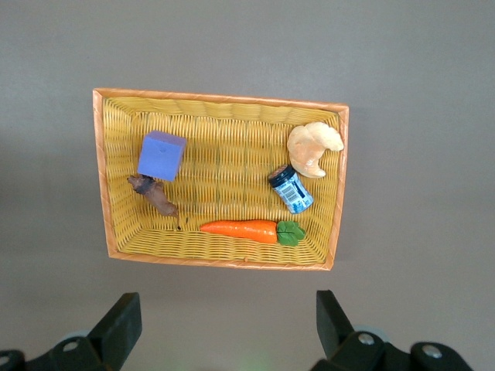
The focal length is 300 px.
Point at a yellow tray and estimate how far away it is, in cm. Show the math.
Pixel: (236, 134)
Opposite edges: (99, 173), (343, 189)
Apparent size = √((343 - 99)² + (189 - 173)²) = 245 px
Real size ≈ 39.6 cm
Depth = focal length · real size / apparent size = 300 · 39.6 / 245 = 48.5 cm
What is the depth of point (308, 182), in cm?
54.1
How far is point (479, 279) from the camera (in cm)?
60.1
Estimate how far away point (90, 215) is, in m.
0.564
